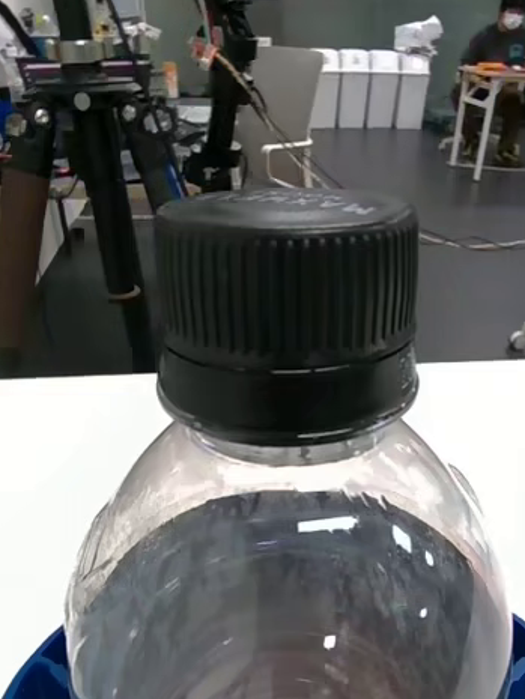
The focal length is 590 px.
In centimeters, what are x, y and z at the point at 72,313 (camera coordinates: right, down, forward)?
(-79.4, -14.6, 254.8)

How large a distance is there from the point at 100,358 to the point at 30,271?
5.290ft

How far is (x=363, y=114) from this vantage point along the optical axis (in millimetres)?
6319

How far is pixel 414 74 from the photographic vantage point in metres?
6.197

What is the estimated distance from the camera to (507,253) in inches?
125.08

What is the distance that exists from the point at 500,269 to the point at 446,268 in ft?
0.907

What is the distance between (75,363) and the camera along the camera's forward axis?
7.173 ft

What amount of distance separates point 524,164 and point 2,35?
170.07 inches

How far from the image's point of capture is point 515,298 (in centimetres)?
262.8

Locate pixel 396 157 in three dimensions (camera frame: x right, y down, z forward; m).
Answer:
(1.209, -1.723, 5.384)

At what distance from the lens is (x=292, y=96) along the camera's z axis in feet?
8.397

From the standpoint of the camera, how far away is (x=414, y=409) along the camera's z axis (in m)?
0.381

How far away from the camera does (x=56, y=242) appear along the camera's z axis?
3142 mm

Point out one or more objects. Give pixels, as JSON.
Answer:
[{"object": "PET bottle", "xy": [291, 561]}]

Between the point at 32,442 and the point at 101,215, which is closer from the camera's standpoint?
the point at 32,442

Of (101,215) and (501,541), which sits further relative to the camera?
(101,215)

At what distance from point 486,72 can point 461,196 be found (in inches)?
37.99

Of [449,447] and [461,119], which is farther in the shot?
[461,119]
